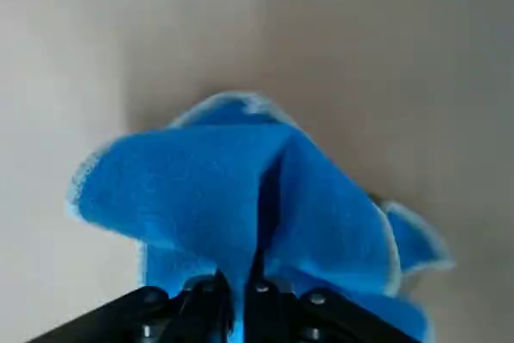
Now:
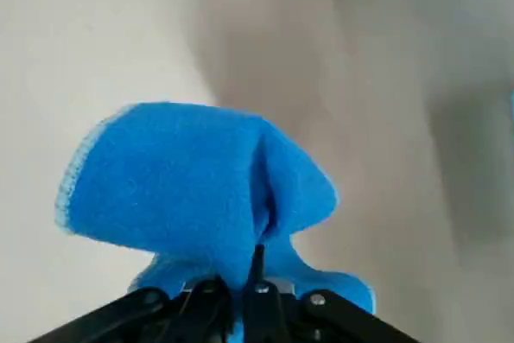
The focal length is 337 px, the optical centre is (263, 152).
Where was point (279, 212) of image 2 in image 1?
moved
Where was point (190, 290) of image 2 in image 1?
on the gripper
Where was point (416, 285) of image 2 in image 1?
out of view
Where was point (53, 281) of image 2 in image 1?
out of view
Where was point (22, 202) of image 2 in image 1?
out of view
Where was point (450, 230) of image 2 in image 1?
out of view
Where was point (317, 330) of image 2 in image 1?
on the gripper
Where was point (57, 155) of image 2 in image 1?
out of view
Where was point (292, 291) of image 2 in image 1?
on the gripper
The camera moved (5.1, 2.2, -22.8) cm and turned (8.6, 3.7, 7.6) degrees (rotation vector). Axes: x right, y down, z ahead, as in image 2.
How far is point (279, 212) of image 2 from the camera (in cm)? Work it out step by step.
Same point in image 1: it moved, so can't triangulate
Depth by eye ≈ 15.5 cm
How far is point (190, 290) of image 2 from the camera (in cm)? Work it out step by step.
Same point in image 1: it moves with the camera, so can't triangulate
Depth by eye ≈ 10.9 cm
